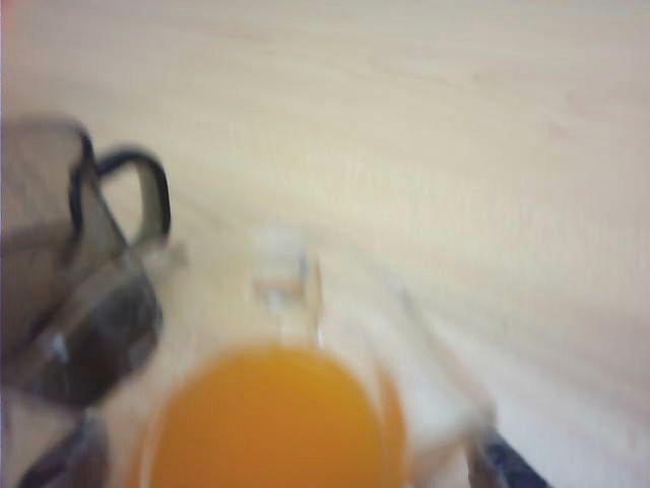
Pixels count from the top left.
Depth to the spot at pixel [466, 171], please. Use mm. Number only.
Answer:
195
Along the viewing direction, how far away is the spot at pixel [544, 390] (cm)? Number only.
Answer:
12.3
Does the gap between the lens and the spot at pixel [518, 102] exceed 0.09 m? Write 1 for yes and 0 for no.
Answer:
1
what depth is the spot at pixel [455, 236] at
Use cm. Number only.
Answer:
16.8
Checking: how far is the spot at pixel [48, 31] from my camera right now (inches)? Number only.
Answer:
15.6
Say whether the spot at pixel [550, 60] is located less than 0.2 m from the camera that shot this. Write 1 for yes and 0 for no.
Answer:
0
